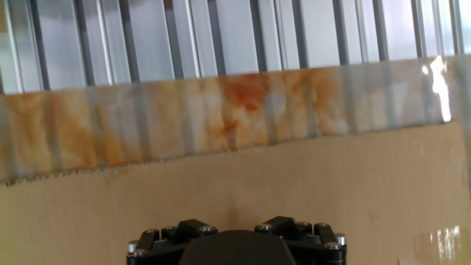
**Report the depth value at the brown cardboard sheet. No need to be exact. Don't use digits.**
thirteen inches

